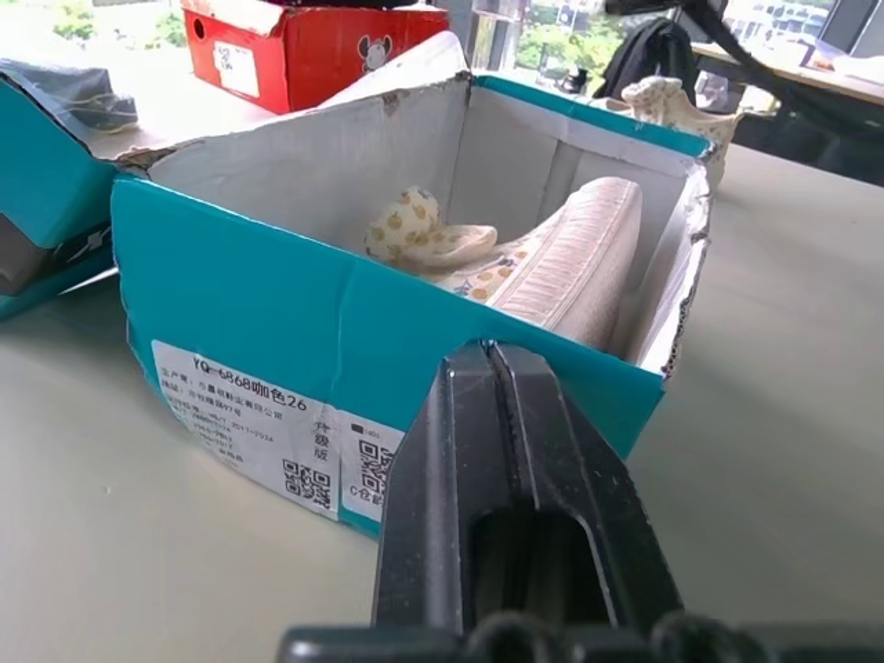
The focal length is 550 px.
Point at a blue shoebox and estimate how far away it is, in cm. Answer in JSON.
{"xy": [290, 348], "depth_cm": 12.7}
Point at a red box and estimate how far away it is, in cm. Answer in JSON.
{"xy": [283, 58], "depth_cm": 43.3}
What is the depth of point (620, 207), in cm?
20.4
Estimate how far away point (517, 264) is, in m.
0.18
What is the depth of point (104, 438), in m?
0.17
